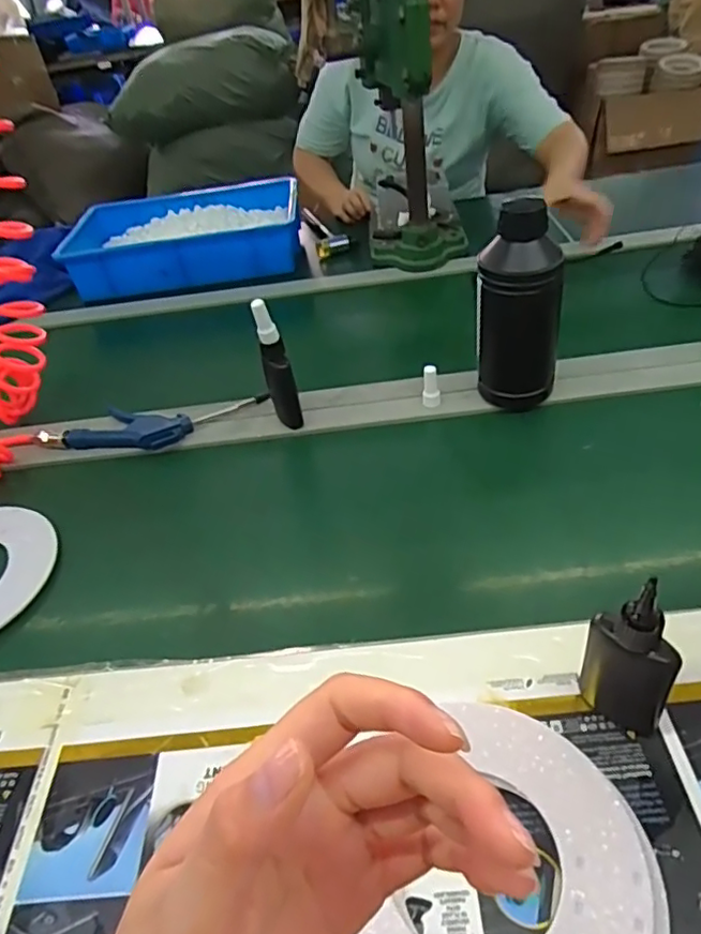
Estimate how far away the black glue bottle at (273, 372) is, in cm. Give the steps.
Opposite edges: (259, 298), (292, 429)
Actual span ≈ 15.3 cm
Span in pixels = √((292 - 259)² + (429 - 298)²) = 135 px
Focal length ≈ 630 px
Distance = focal length × actual span / span in pixels = 630 × 15.3 / 135 = 71.4 cm
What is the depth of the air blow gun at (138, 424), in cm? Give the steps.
Opposite edges: (34, 442), (269, 395)
Actual span ≈ 29.3 cm
Span in pixels = √((269 - 34)² + (442 - 395)²) = 240 px
Distance = focal length × actual span / span in pixels = 630 × 29.3 / 240 = 76.9 cm
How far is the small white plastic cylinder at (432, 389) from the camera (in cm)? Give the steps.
Opposite edges: (431, 364), (431, 408)
Actual span ≈ 5.1 cm
Span in pixels = 408 - 364 = 44 px
Distance = focal length × actual span / span in pixels = 630 × 5.1 / 44 = 73.0 cm
